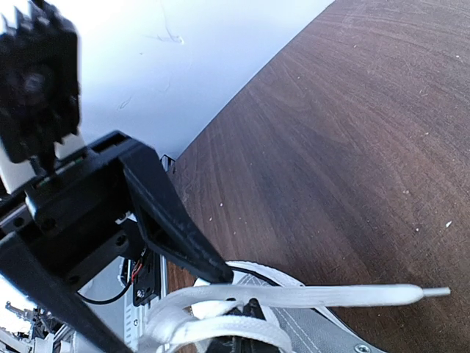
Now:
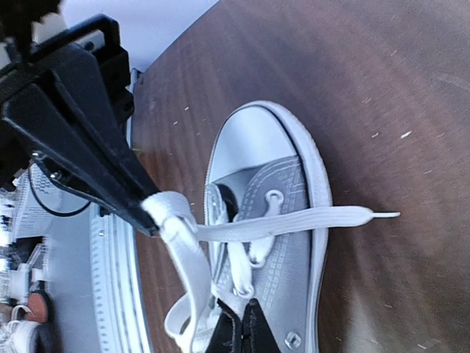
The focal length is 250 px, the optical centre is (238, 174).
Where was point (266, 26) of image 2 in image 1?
[294, 114]
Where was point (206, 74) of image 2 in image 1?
[239, 168]
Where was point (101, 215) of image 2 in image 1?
[136, 304]
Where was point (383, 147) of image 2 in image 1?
[425, 241]
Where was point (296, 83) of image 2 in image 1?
[331, 179]
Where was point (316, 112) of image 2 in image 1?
[355, 210]
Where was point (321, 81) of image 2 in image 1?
[357, 176]
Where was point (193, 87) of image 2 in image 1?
[226, 181]
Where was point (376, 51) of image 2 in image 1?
[408, 135]
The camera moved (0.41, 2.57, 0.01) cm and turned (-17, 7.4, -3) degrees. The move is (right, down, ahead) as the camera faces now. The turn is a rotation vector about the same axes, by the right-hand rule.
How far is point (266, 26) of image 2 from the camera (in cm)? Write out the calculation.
Match in image 1: (294, 114)
Lens distortion: too large to triangulate
Estimated depth ≈ 25.1 cm
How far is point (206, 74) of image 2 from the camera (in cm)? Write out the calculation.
Match in image 1: (239, 168)
Lens distortion: too large to triangulate
Estimated depth ≈ 28.8 cm
